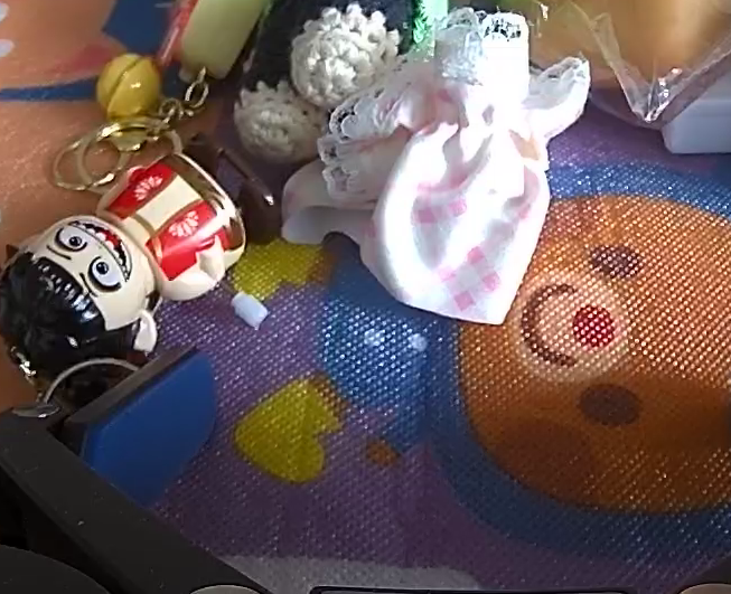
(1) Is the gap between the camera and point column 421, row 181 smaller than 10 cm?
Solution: no
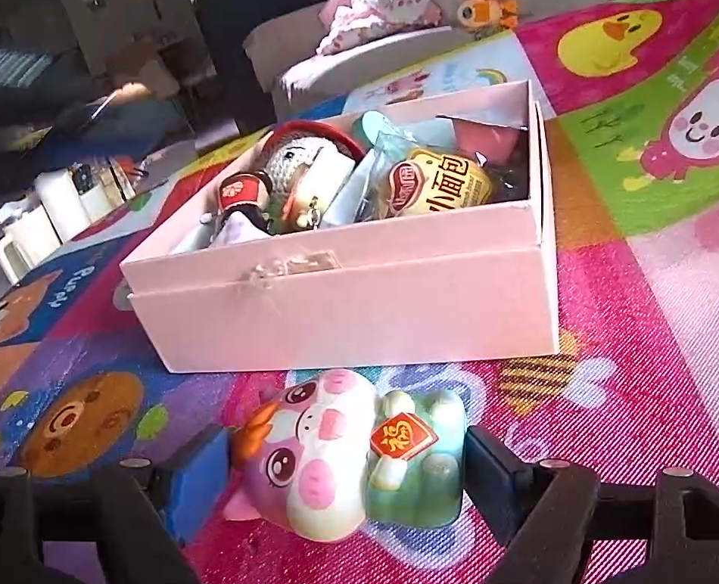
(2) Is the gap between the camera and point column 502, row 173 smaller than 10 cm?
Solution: no
